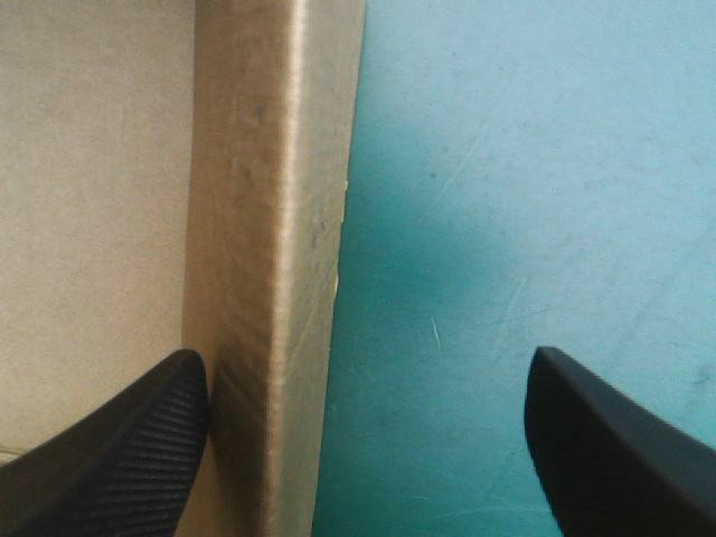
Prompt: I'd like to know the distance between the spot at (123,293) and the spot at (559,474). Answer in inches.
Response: around 6.1 in

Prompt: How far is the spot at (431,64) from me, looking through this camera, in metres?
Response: around 0.181 m

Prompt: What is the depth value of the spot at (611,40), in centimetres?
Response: around 17.7 cm

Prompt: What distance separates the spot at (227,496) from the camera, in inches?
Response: around 4.6 in

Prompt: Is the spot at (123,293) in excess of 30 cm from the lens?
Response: no

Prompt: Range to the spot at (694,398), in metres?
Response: around 0.198 m

